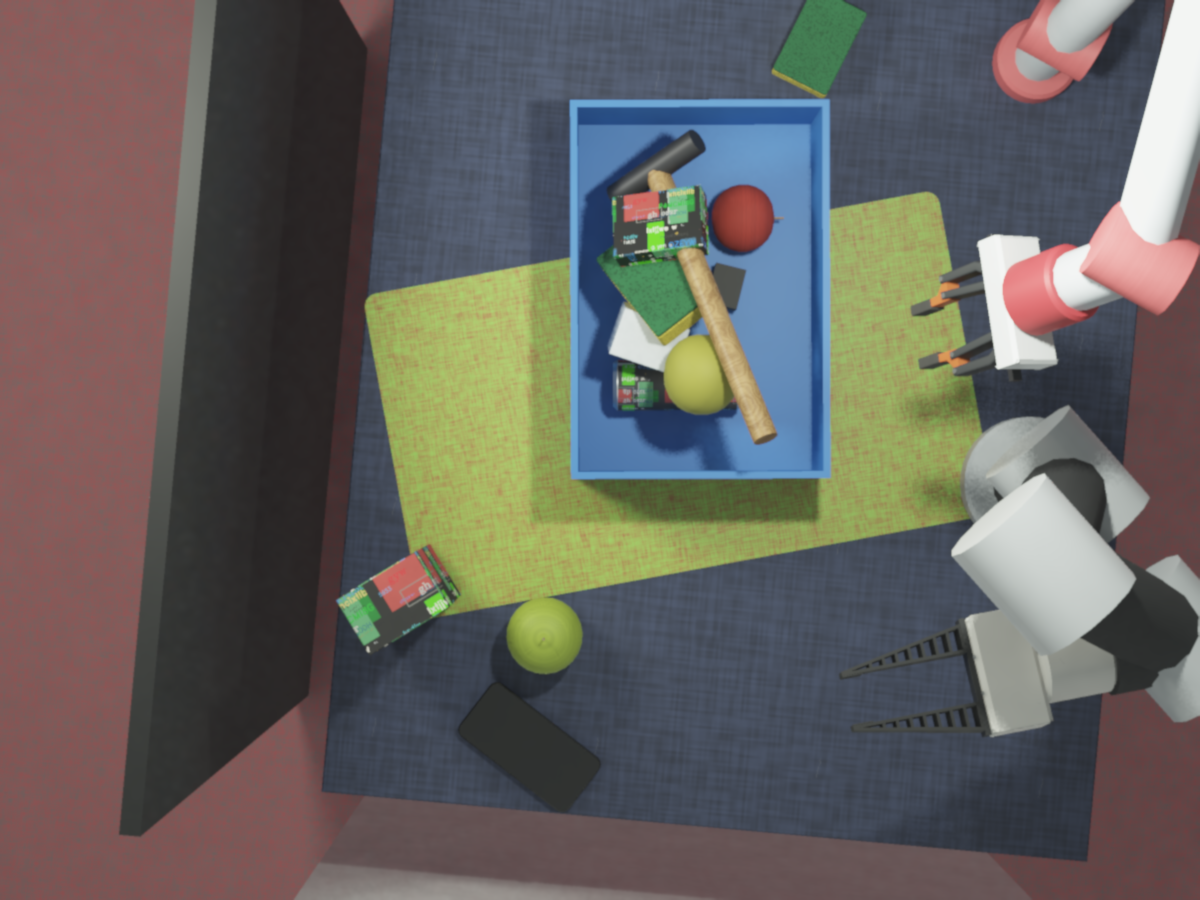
Estimate the true distance between the point at (689, 450) and the sponge located at (819, 45). Reply in plain English. From the point at (689, 450) to the sponge located at (819, 45) it is 45 centimetres.
From this vantage point, how far off is the sponge located at (819, 45)? Reply in plain English. The camera sees the sponge located at (819, 45) at a depth of 219 centimetres.
Depth reading at the point at (869, 836)? Reply in plain English. In camera coordinates, the point at (869, 836) has a depth of 221 centimetres.
Less than 300 centimetres from the camera: is that where the point at (689, 450) is? Reply YES or NO. YES
How far is the phone located at (529, 747) from me, looking through this camera? Reply in plain English. In camera coordinates, the phone located at (529, 747) has a depth of 221 centimetres.
Tell me how far it is between the point at (1194, 196) and the box located at (659, 225). Reply in plain English. A string stretched from the point at (1194, 196) to the box located at (659, 225) would measure 129 centimetres.
The point at (1194, 196) and the box located at (659, 225): which is further from the camera? Reply in plain English. For the point at (1194, 196) versus the box located at (659, 225), the deeper object is the point at (1194, 196).
How far does the point at (869, 836) sit from the phone located at (529, 747)? Reply in plain English. Going straight from the phone located at (529, 747) to the point at (869, 836) covers 37 centimetres.
